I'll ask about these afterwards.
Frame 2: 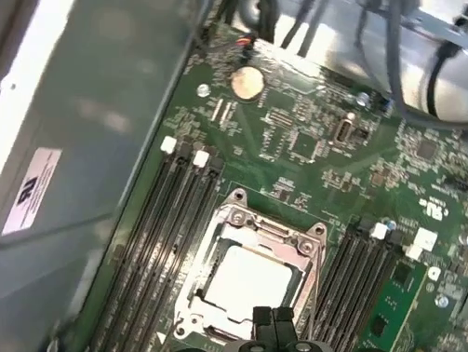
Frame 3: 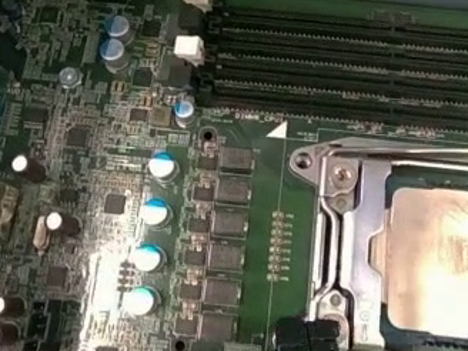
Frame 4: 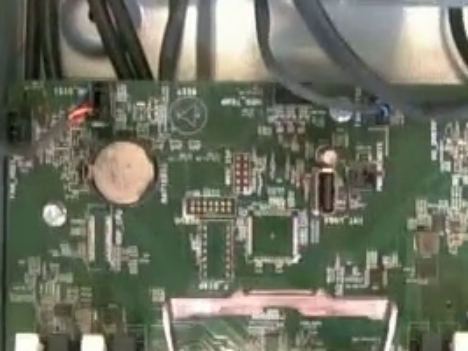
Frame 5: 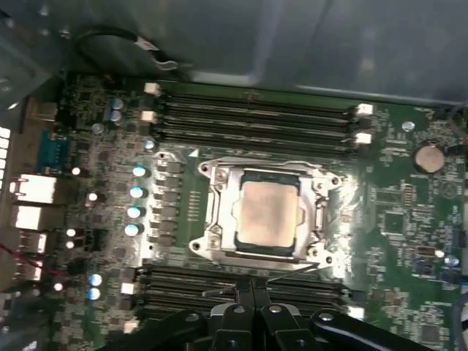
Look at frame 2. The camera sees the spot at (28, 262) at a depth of 14 cm.
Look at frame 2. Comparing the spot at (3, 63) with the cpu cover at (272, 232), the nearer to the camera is the spot at (3, 63).
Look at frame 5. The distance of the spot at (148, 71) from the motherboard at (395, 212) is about 20 cm.
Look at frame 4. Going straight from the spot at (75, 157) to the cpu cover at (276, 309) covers 8 cm.
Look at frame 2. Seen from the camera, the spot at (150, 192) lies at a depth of 23 cm.
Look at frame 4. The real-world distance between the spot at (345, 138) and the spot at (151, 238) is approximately 7 cm.
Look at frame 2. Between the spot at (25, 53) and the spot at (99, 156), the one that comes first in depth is the spot at (25, 53).
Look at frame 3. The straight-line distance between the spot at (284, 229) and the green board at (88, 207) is 6 cm.
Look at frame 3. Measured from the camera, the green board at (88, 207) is 19 cm away.
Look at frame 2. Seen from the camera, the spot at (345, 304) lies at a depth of 23 cm.
